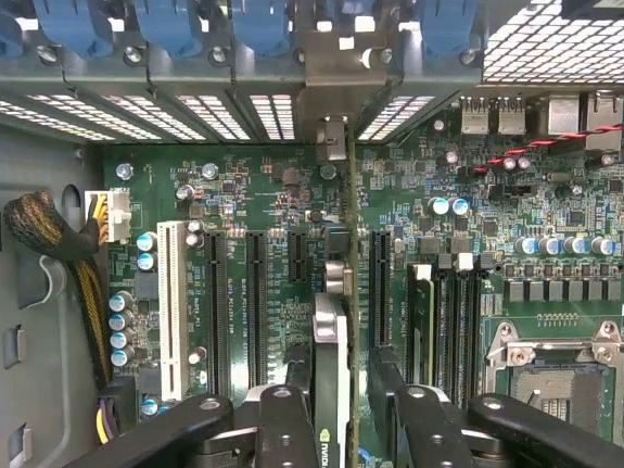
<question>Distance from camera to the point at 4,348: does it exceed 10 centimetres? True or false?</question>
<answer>true</answer>
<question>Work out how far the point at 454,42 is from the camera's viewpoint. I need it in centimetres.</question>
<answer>about 9.5 centimetres</answer>
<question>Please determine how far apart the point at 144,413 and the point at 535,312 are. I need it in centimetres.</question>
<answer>about 20.6 centimetres</answer>
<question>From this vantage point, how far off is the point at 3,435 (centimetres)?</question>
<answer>about 15.3 centimetres</answer>
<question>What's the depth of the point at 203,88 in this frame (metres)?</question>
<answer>about 0.110 metres</answer>
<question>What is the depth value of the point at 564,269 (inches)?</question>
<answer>about 8.6 inches</answer>
